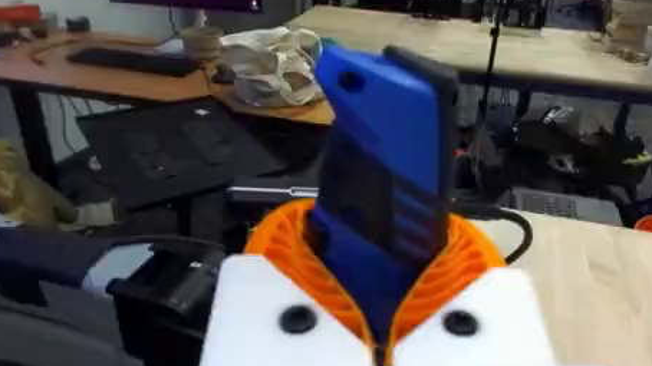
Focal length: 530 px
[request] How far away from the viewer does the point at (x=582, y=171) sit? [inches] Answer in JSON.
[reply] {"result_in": 90.2}
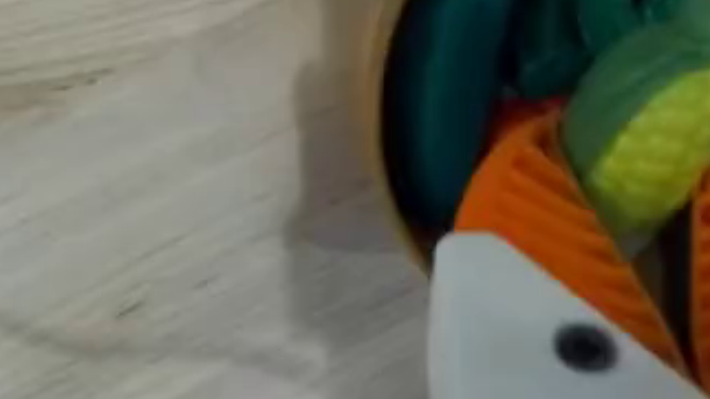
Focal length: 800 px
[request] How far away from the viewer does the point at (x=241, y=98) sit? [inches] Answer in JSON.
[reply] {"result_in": 12.0}
